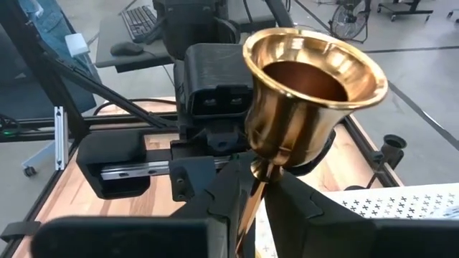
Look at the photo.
**Question:** Please report the distance between the fingertips and the gold cup near (319, 81). [cm]
**Answer:** 5.0 cm.

